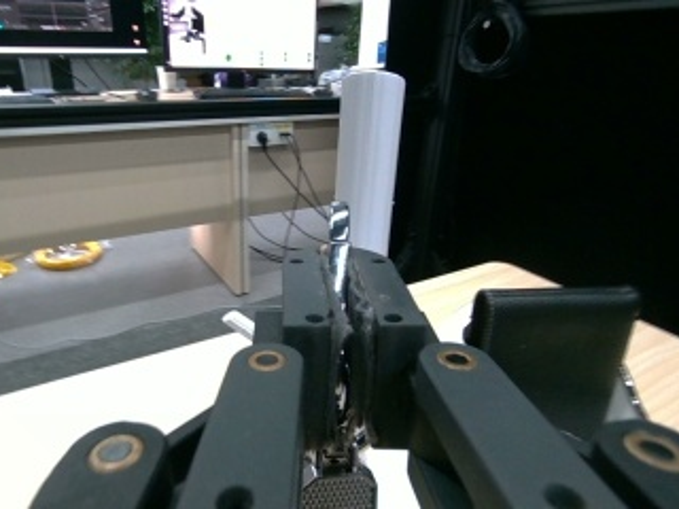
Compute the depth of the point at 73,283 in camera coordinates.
Roughly 1805 mm from the viewpoint.
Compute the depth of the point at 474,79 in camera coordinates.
Roughly 1383 mm from the viewpoint.
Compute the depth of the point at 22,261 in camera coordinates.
Roughly 1931 mm from the viewpoint.
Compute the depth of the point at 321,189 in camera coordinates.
Roughly 1793 mm from the viewpoint.
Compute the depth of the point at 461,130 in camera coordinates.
Roughly 1456 mm from the viewpoint.
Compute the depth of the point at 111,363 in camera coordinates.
Roughly 1377 mm from the viewpoint.
